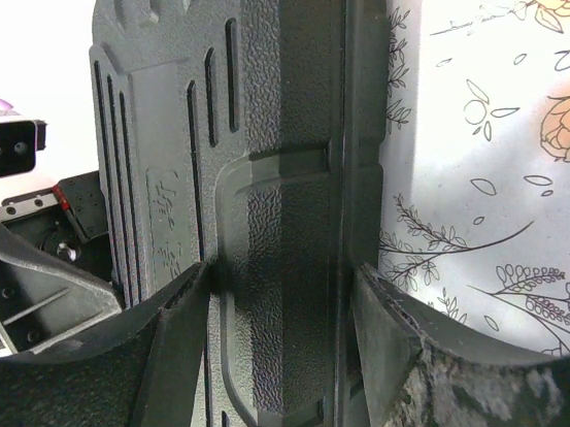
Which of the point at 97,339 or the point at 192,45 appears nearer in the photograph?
the point at 97,339

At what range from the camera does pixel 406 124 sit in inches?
5.83

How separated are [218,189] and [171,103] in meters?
0.05

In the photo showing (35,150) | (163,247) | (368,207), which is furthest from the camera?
(35,150)

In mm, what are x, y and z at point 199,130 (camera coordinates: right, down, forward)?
(-29, -28, 139)

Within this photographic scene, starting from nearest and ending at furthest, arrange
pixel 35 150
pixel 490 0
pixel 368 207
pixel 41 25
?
pixel 490 0 < pixel 368 207 < pixel 35 150 < pixel 41 25

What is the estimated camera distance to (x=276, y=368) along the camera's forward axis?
0.13 metres

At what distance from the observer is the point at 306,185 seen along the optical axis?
0.393 feet

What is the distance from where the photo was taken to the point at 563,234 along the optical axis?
0.11 m

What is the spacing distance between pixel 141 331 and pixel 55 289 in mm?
178

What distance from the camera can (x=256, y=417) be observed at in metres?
0.14

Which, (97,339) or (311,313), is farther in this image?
(311,313)

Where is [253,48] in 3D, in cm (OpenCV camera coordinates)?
(-0.9, -4.6, 11.2)

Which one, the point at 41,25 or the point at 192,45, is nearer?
the point at 192,45

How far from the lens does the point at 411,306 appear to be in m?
0.10

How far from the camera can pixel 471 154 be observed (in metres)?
0.13

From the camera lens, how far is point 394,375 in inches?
3.51

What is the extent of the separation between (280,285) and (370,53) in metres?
0.08

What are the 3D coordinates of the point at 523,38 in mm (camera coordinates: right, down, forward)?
(66, -48, 111)

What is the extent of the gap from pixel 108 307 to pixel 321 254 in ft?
0.47

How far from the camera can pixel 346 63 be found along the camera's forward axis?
123 mm

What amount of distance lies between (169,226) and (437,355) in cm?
13.7

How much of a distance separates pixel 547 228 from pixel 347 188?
0.191ft
